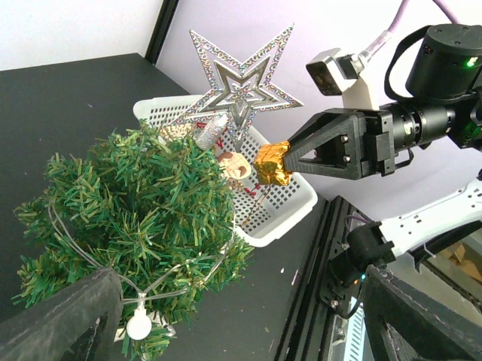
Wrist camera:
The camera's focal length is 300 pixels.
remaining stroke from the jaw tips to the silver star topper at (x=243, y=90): 11.9 cm.
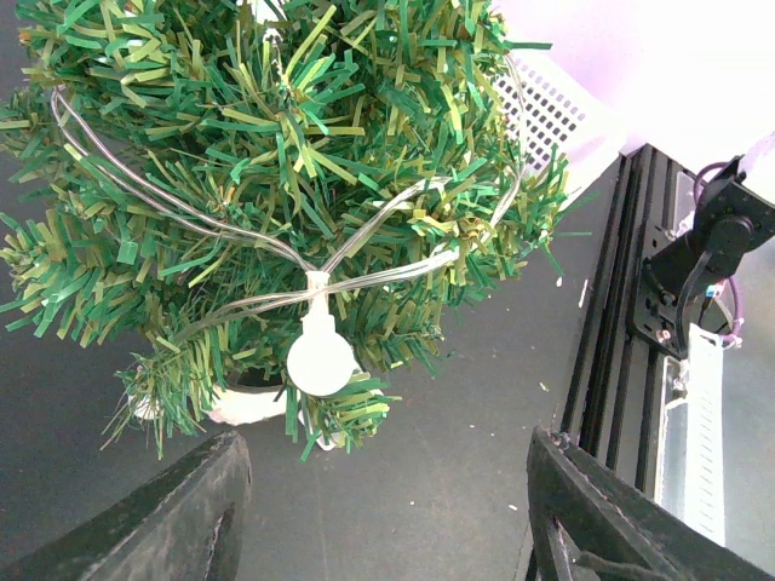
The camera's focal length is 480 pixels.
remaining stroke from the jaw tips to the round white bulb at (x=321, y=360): 2.1 cm.
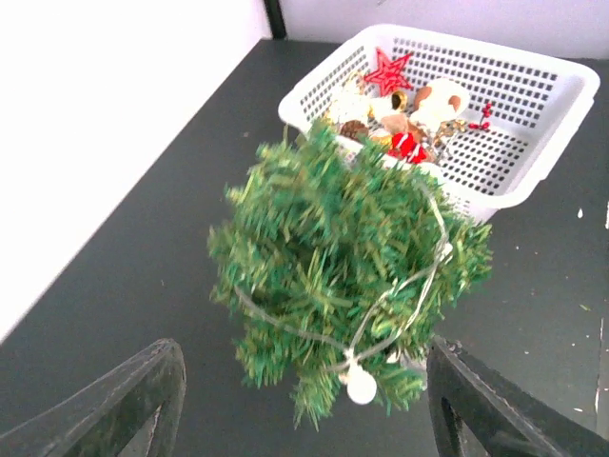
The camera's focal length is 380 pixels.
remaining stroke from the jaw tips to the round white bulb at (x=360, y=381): 7.6 cm.
